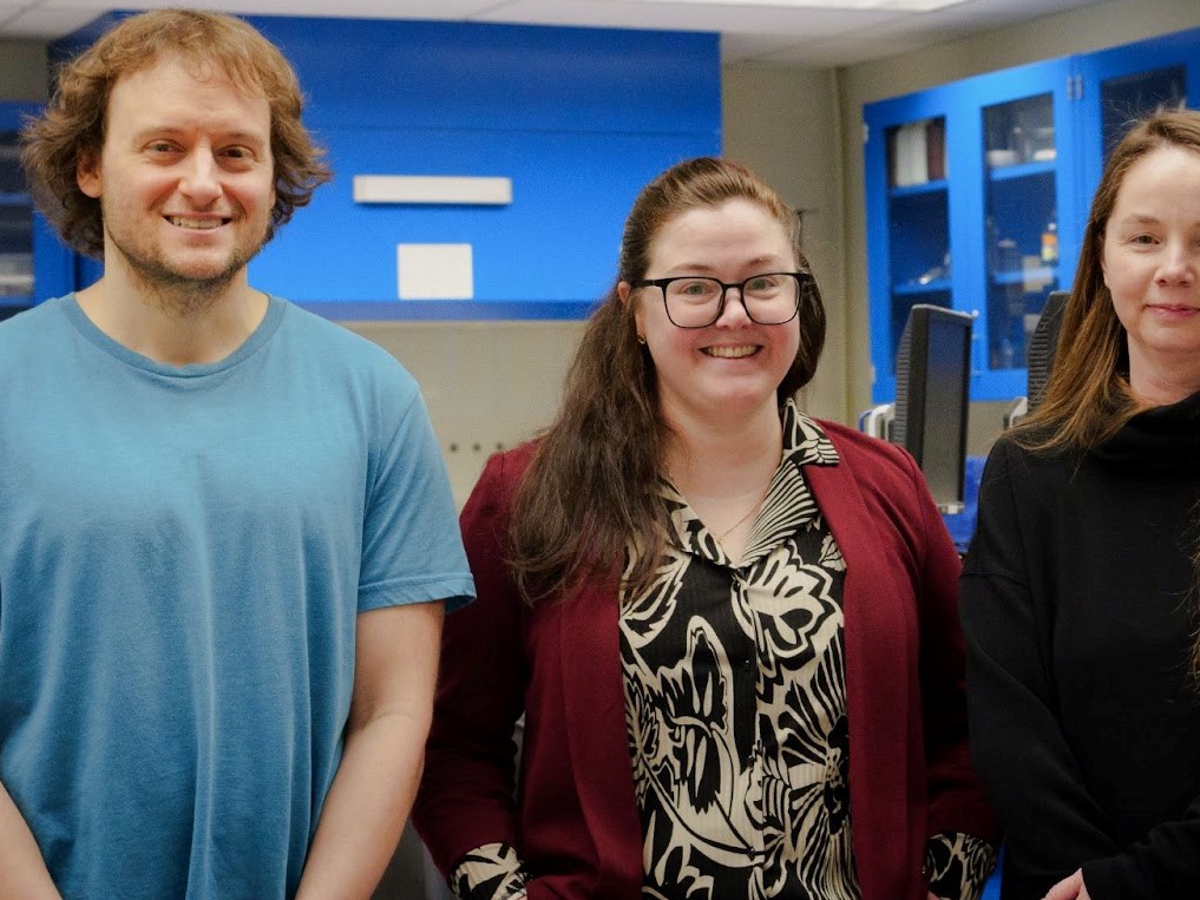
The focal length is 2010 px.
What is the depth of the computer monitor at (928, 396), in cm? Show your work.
Edge pixels: (950, 309), (940, 509)
True size: about 34.9 cm
Apparent size = sqrt((950 - 940)^2 + (509 - 309)^2) = 200 px
Depth = focal length * true size / apparent size = 2010 * 34.9 / 200 = 350.7 cm
